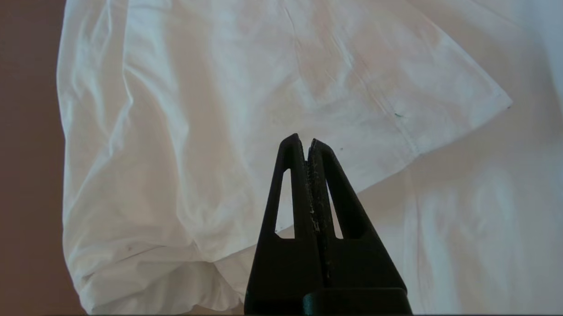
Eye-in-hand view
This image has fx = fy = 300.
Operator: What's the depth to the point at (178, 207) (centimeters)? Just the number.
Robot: 31.8
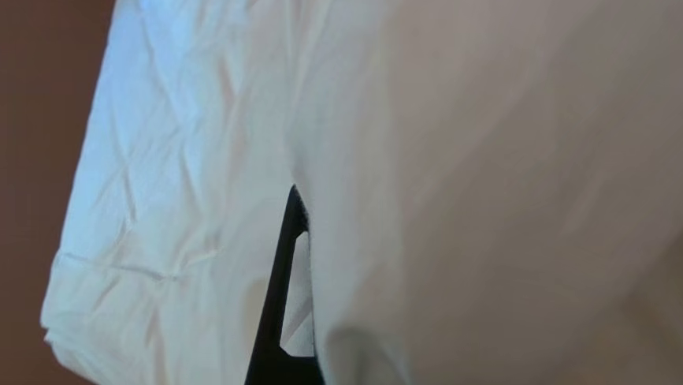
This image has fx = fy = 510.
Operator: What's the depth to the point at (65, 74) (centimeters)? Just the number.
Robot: 148.3
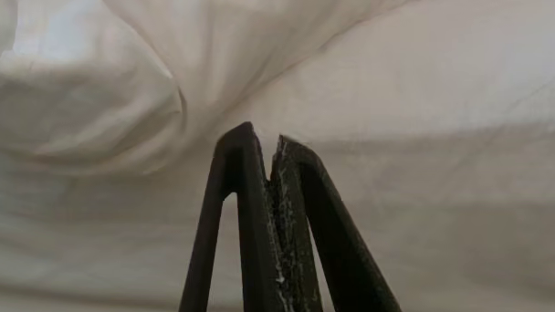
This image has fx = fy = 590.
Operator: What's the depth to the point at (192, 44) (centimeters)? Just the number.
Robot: 35.7
